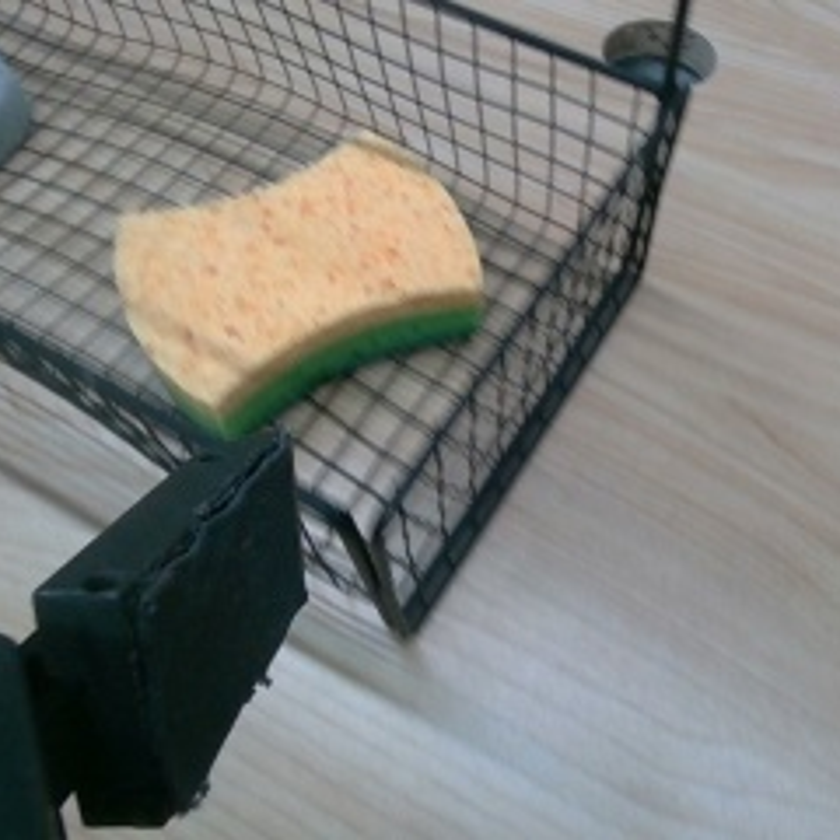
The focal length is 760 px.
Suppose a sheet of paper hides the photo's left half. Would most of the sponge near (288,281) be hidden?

yes

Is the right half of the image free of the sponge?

yes

